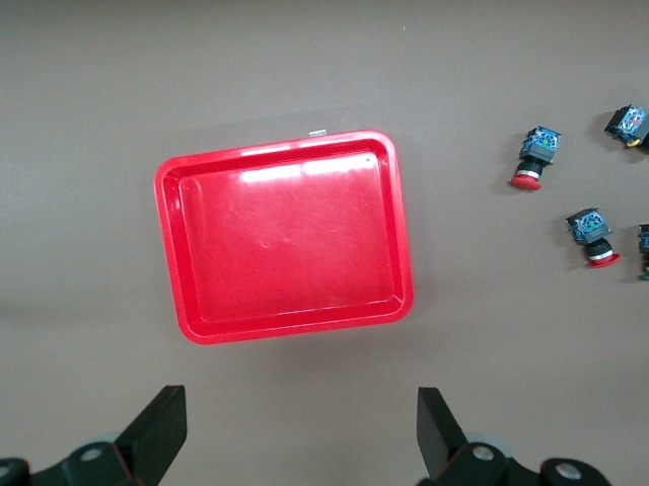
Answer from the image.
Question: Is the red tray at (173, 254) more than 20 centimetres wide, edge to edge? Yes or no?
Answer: Yes.

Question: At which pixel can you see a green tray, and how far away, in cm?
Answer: I'd need a view that shows the green tray, and this one doesn't.

